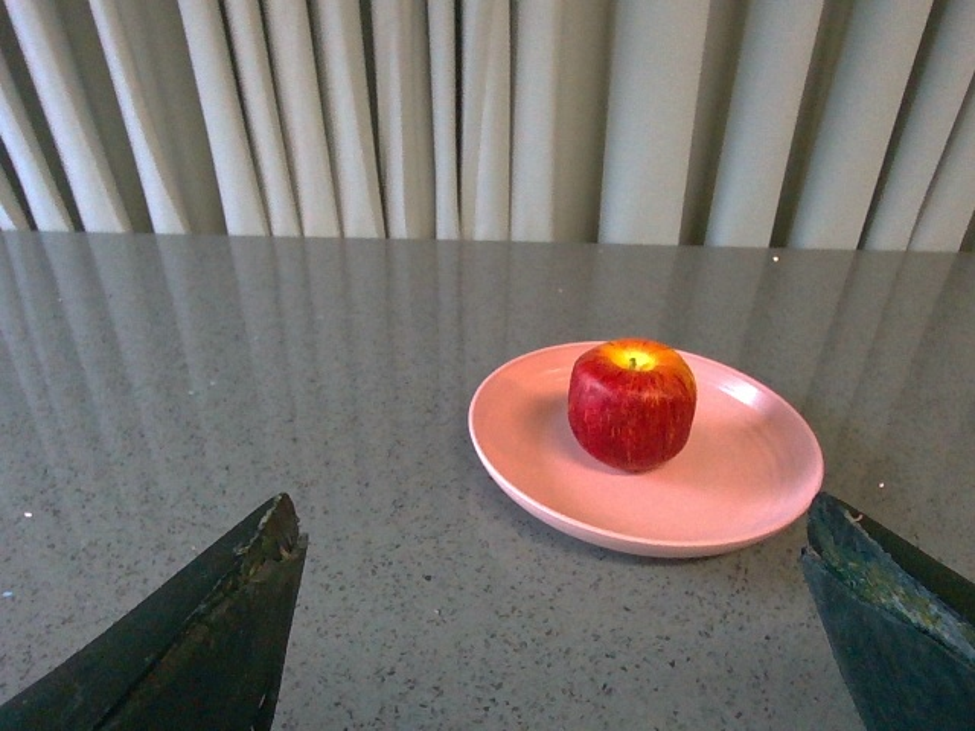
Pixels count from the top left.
Prompt: Along the gripper's pointing direction, how far is the fingertip plane from the apple? I need it in centimetres.
Response: 17.8

Prompt: How far off is the plate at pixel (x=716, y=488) from the hand's fingertips? I need it in centimetres.
Response: 25.8

Prompt: Which direction, left or right, aligns the end effector with the apple?
Response: right

